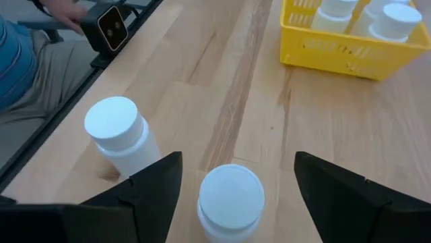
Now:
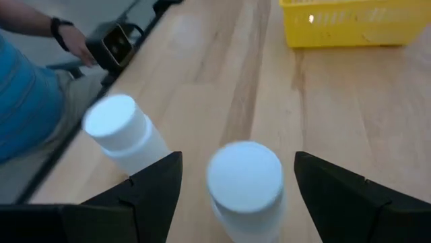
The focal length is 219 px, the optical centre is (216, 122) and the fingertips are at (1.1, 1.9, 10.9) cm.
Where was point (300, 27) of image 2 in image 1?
[294, 48]
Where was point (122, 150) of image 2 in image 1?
[119, 150]
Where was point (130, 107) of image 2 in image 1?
[133, 114]
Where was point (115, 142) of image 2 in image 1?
[114, 144]
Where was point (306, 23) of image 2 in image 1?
[300, 46]
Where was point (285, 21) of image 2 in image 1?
[281, 39]
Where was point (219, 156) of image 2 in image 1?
[211, 174]
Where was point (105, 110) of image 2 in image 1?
[105, 110]
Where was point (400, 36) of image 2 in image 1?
[376, 72]
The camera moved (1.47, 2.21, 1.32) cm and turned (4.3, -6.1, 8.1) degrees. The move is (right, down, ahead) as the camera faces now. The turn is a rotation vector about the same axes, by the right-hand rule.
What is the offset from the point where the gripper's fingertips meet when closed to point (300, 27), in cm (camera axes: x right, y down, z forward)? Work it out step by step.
Match in image 1: (294, 48)
Lens distortion: small
Corrected for the turn = (294, 48) rotated by (-4.3, 6.1, -8.1) degrees = (309, 51)
Shift in y = 51 - 27 = 24 px
Pixels from centre = 51 - 122 = -71 px
Depth = (focal length * move down - pixels from centre * move ahead) / shift = (219 * 2.21 - (-71) * 1.32) / 24 = (483.99 - (-93.72)) / 24 = 577.71 / 24 = 24.1 cm
Right of the camera = (x - centre x) * depth / focal length = (300 - 216) * 24.1 / 219 = 9.2 cm
Down from the camera = (y - centre y) * depth / focal length = (27 - 122) * 24.1 / 219 = -10.5 cm
From the fingertips = (right, down, depth) - fingertips = (9.2, -10.5, 24.1) - (1.1, 1.9, 10.9) = (8.1, -12.4, 13.2) cm
Would the fingertips close on that exact spot? no
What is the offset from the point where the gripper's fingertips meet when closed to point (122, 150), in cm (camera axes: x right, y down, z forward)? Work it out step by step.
Match in image 1: (119, 150)
Lens distortion: small
Corrected for the turn = (119, 150) rotated by (-4.3, 6.1, -8.1) degrees = (150, 177)
Shift in x = 150 - 122 = 28 px
Pixels from centre = 150 - 216 = -66 px
Depth = (focal length * move right - pixels from centre * move ahead) / shift = (219 * 1.47 - (-66) * 1.32) / 28 = (321.93 - (-87.12)) / 28 = 409.05 / 28 = 14.6 cm
Right of the camera = (x - centre x) * depth / focal length = (122 - 216) * 14.6 / 219 = -6.3 cm
Down from the camera = (y - centre y) * depth / focal length = (150 - 122) * 14.6 / 219 = 1.9 cm
From the fingertips = (right, down, depth) - fingertips = (-6.3, 1.9, 14.6) - (1.1, 1.9, 10.9) = (-7.4, 0.0, 3.7) cm
Would the fingertips close on that exact spot? no
